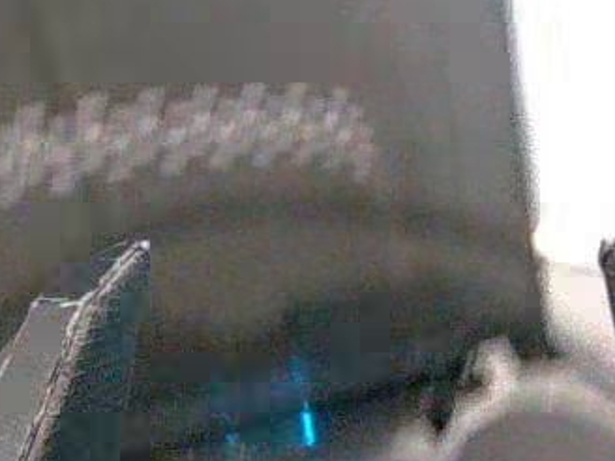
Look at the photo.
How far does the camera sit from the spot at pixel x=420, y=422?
About 0.366 m from the camera.
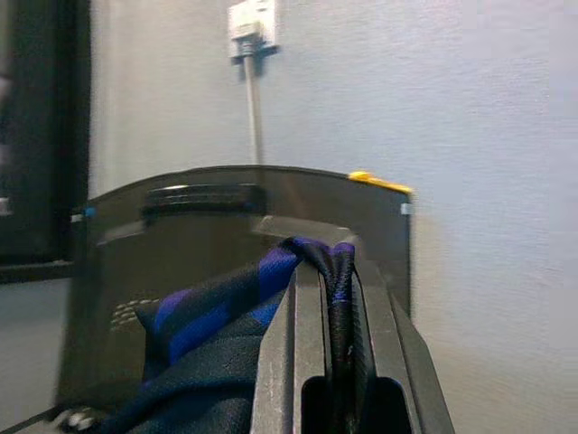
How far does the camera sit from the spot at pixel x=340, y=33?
About 0.482 m from the camera.
